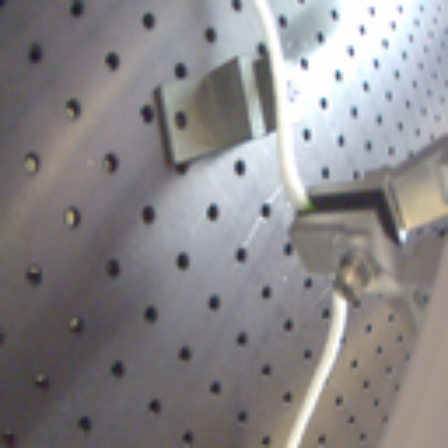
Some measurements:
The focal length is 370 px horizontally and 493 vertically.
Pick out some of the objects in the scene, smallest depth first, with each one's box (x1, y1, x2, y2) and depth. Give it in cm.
- white cable: [256, 0, 308, 210]; 15.3 cm
- metal bracket: [158, 56, 273, 164]; 16.9 cm

